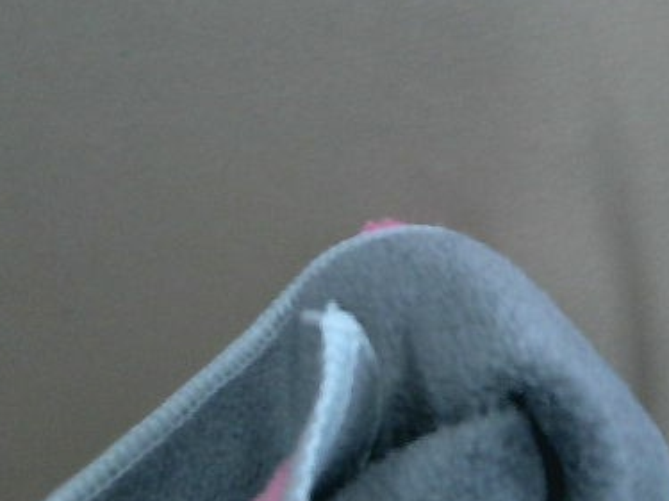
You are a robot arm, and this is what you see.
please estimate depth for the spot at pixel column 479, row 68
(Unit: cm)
17.4 cm
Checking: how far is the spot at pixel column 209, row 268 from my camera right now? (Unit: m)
0.181 m
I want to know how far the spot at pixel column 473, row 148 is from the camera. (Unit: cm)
17.7 cm
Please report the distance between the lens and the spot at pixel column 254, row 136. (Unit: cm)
17.7 cm
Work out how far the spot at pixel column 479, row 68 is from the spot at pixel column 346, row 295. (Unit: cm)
5.7 cm
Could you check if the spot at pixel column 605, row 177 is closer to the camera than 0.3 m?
yes
